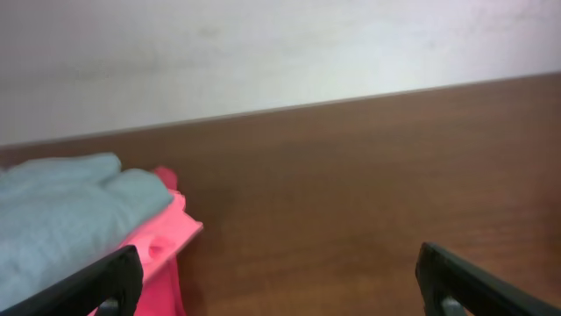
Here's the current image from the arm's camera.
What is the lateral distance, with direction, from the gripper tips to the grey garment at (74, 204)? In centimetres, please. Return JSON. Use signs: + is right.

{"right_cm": -16.3}

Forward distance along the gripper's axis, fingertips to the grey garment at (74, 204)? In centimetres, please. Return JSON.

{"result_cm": 11.3}

